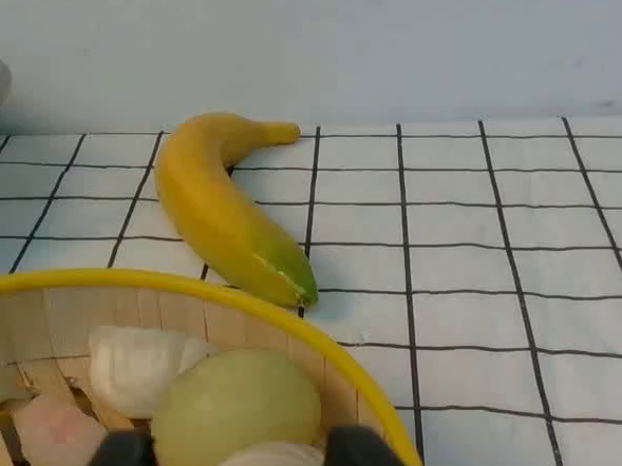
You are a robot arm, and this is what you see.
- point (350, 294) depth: 0.424 m
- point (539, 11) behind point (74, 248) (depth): 0.088 m
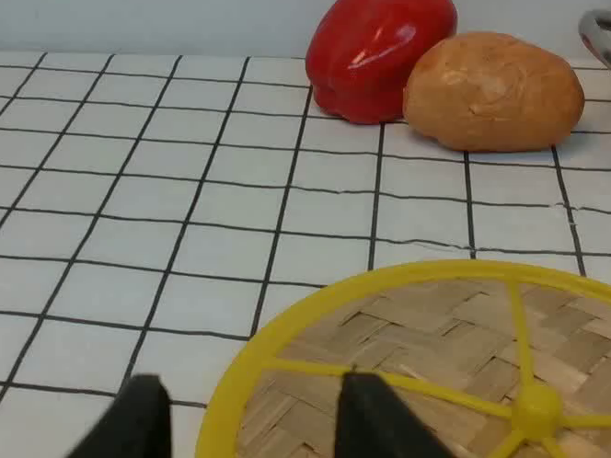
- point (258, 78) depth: 0.562 m
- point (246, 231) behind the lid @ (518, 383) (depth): 0.128 m
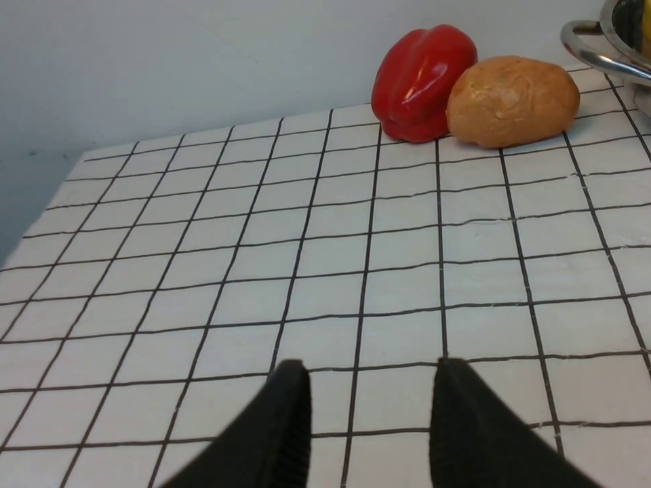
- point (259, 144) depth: 0.565 m
